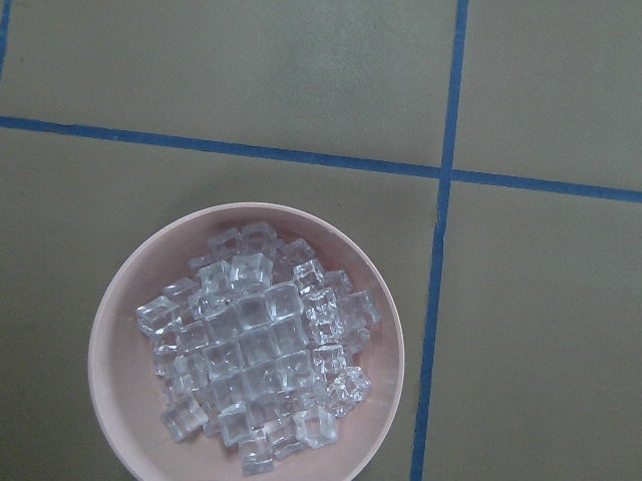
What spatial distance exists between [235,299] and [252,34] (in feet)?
0.791

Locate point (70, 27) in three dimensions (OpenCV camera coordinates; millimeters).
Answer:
(-225, -189, 413)

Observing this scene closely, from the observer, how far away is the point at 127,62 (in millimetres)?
412

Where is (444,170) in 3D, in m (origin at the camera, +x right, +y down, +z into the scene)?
(0.109, -0.060, 0.411)

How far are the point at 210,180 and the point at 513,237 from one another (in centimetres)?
27.0

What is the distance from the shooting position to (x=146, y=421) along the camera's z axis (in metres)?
0.329

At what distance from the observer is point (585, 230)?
1.344ft

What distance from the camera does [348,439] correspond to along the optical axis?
33.1cm

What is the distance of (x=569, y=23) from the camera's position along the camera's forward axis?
424 millimetres

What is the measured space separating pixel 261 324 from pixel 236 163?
0.490ft

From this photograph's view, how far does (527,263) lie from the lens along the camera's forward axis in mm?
406

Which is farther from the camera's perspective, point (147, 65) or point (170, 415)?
point (147, 65)

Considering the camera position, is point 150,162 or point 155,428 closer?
point 155,428

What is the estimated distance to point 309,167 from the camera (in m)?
0.408

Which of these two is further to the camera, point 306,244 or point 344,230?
point 344,230

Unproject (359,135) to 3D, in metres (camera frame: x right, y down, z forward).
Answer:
(0.033, -0.092, 0.412)

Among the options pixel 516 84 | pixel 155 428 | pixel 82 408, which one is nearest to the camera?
pixel 155 428

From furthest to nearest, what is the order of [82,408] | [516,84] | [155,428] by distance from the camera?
[516,84] → [82,408] → [155,428]

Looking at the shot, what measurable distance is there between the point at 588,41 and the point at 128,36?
41.7 centimetres

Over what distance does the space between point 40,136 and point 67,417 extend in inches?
9.53

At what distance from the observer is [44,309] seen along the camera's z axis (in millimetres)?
394

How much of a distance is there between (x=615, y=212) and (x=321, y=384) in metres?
0.300

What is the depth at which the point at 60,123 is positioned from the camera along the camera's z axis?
1.333 ft
